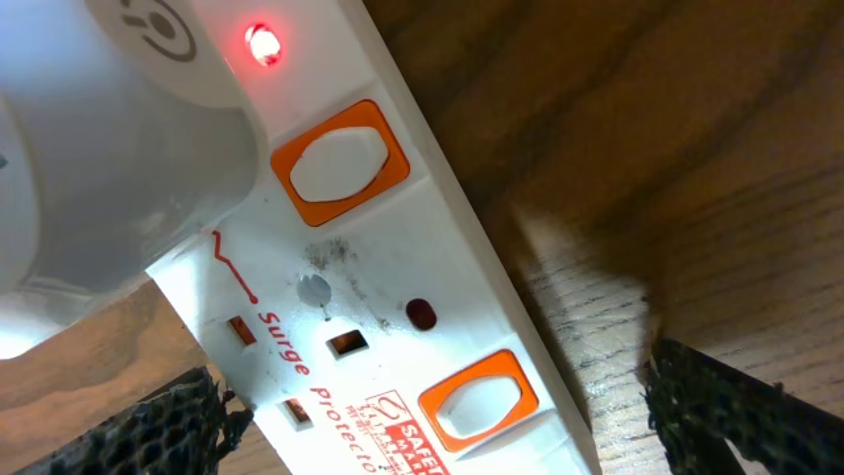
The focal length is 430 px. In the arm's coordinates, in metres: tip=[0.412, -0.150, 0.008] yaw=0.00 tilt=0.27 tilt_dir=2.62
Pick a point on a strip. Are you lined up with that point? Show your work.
Strip: pixel (394, 304)
Where the gripper would land: (416, 392)
Error right in the image ≈ -0.002 m
Error up in the image ≈ 0.026 m
Image right, in the arm's axes = (cos(yaw), sin(yaw)) = (cos(0.00), sin(0.00)) = (1.000, 0.000)
Image up, in the arm's axes = (-sin(yaw), cos(yaw)) = (0.000, 1.000)
Move = error right × image right + error up × image up = -0.002 × (1.000, 0.000) + 0.026 × (0.000, 1.000) = (-0.002, 0.026) m
New position = tip + move = (0.412, -0.150) + (-0.002, 0.026) = (0.410, -0.124) m
Length of the move = √((-0.002)² + 0.026²) = 0.026 m
Lined up (within 0.02 m)? 0.026 ≥ 0.02, so no
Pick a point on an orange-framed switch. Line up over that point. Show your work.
Orange-framed switch: pixel (340, 161)
Where the gripper would land: (416, 392)
Error right in the image ≈ -0.012 m
Error up in the image ≈ 0.052 m
Image right, in the arm's axes = (cos(yaw), sin(yaw)) = (cos(0.00), sin(0.00)) = (1.000, 0.000)
Image up, in the arm's axes = (-sin(yaw), cos(yaw)) = (0.000, 1.000)
Move = error right × image right + error up × image up = -0.012 × (1.000, 0.000) + 0.052 × (0.000, 1.000) = (-0.012, 0.052) m
New position = tip + move = (0.412, -0.150) + (-0.012, 0.052) = (0.400, -0.098) m
Length of the move = √((-0.012)² + 0.052²) = 0.053 m
Lined up already (within 0.02 m)? 0.053 ≥ 0.02, so no
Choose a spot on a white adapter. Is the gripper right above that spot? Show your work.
White adapter: pixel (91, 145)
Where the gripper would land: (416, 392)
Error right in the image ≈ -0.025 m
Error up in the image ≈ 0.057 m
Image right, in the arm's axes = (cos(yaw), sin(yaw)) = (cos(0.00), sin(0.00)) = (1.000, 0.000)
Image up, in the arm's axes = (-sin(yaw), cos(yaw)) = (0.000, 1.000)
Move = error right × image right + error up × image up = -0.025 × (1.000, 0.000) + 0.057 × (0.000, 1.000) = (-0.025, 0.057) m
New position = tip + move = (0.412, -0.150) + (-0.025, 0.057) = (0.387, -0.093) m
Length of the move = √((-0.025)² + 0.057²) = 0.062 m
Lined up (within 0.02 m)? 0.062 ≥ 0.02, so no
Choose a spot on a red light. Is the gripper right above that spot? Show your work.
Red light: pixel (264, 42)
Where the gripper would land: (416, 392)
Error right in the image ≈ -0.023 m
Error up in the image ≈ 0.071 m
Image right, in the arm's axes = (cos(yaw), sin(yaw)) = (cos(0.00), sin(0.00)) = (1.000, 0.000)
Image up, in the arm's axes = (-sin(yaw), cos(yaw)) = (0.000, 1.000)
Move = error right × image right + error up × image up = -0.023 × (1.000, 0.000) + 0.071 × (0.000, 1.000) = (-0.023, 0.071) m
New position = tip + move = (0.412, -0.150) + (-0.023, 0.071) = (0.389, -0.079) m
Length of the move = √((-0.023)² + 0.071²) = 0.075 m
Lined up (within 0.02 m)? 0.075 ≥ 0.02, so no
